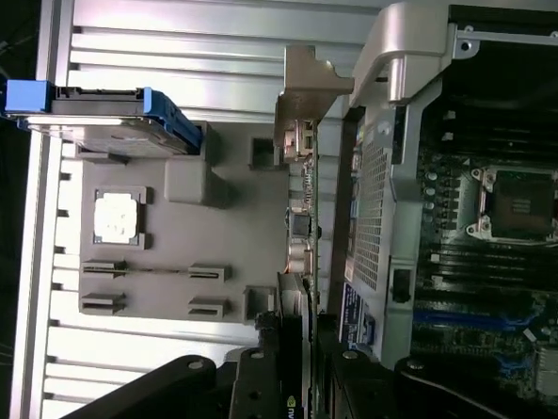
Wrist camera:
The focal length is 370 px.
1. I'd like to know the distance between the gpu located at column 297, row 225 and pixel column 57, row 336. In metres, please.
about 0.369m
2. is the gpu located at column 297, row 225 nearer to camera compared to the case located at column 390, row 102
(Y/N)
Y
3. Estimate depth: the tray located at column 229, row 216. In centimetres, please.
about 38.3cm
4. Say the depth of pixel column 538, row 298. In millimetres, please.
about 359mm
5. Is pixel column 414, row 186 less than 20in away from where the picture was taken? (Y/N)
Y
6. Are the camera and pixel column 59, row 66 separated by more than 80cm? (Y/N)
N
